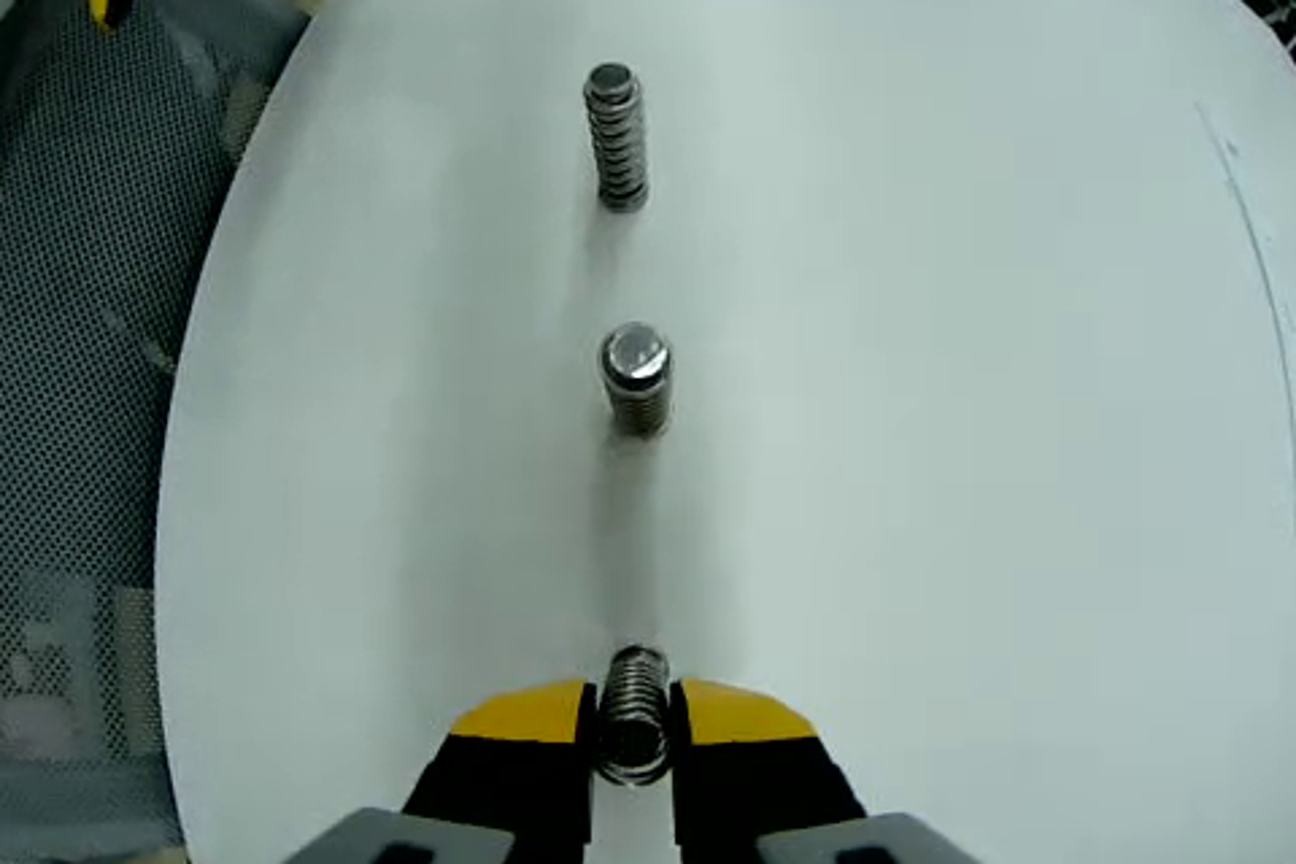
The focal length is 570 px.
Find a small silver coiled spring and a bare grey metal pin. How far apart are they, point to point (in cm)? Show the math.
Small silver coiled spring: at (614, 93), depth ≈ 12.9 cm
Bare grey metal pin: at (633, 355), depth ≈ 11.3 cm
Difference in the image plane ≈ 7.0 cm
Depth difference = 12.9 - 11.3 = 1.6 cm
Distance = √(difference in the image plane² + depth difference²) = √(7.0² + 1.6²) = 7.2 cm
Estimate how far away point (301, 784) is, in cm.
14.9
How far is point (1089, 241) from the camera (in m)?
0.178
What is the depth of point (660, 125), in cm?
19.2
